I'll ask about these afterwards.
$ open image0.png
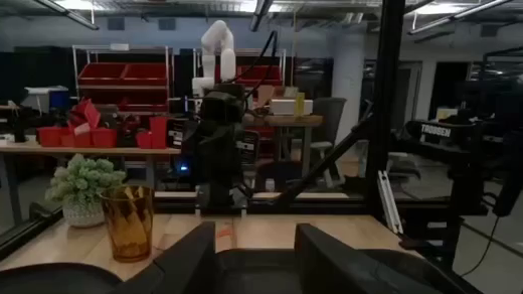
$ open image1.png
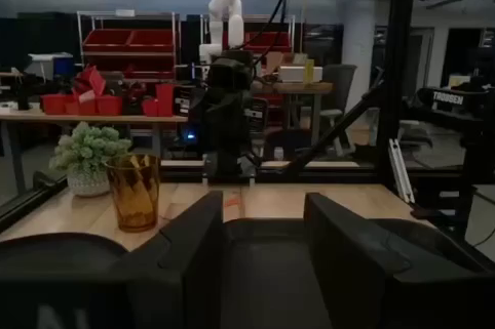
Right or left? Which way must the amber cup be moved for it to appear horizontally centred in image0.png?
right
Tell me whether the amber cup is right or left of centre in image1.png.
left
